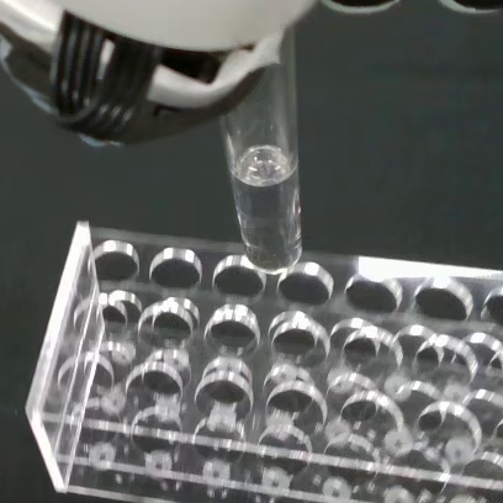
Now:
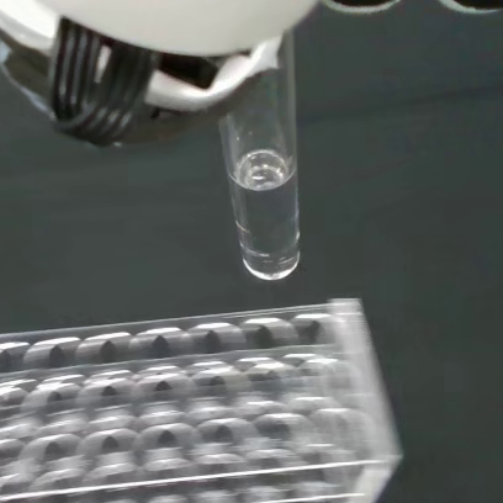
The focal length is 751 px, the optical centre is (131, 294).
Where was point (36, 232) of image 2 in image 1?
[322, 151]
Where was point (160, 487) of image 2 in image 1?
[462, 486]
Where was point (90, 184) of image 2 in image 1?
[393, 106]
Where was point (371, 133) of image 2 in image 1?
out of view
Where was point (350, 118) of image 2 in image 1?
out of view
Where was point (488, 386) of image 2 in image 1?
out of view
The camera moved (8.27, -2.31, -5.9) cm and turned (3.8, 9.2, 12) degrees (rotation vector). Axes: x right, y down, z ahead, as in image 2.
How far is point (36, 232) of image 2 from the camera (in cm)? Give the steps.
In image 1: (322, 151)
Lens distortion: small
Corrected for the turn = (322, 151) rotated by (-3.8, -9.2, -12) degrees = (170, 182)
Parallax in x = 170 − 36 = 134 px
Pixels from centre = 170 − 131 = 39 px
Depth = (focal length × move right − pixels from centre × move ahead) / parallax = (751 × 8.27 − 39 × (-5.9)) / 134 = (6210.77 − (-230.1)) / 134 = 6440.87 / 134 = 48.1 cm
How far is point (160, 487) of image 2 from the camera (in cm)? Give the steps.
In image 1: (462, 486)
Lens distortion: small
Corrected for the turn = (462, 486) rotated by (-3.8, -9.2, -12) degrees = (367, 468)
Parallax in x = 367 − 160 = 207 px
Pixels from centre = 367 − 131 = 236 px
Depth = (focal length × move right − pixels from centre × move ahead) / parallax = (751 × 8.27 − 236 × (-5.9)) / 207 = (6210.77 − (-1392.4)) / 207 = 7603.17 / 207 = 36.7 cm
